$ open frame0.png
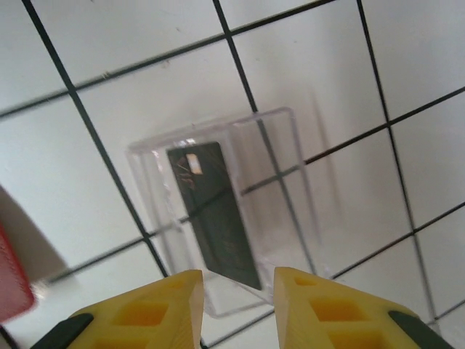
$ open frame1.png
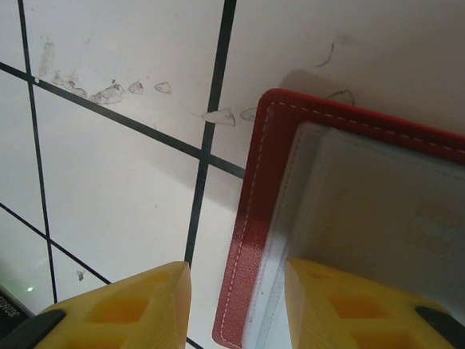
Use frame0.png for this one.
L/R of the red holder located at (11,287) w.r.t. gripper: left
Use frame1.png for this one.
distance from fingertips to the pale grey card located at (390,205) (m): 0.05
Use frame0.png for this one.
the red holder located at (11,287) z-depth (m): 0.16
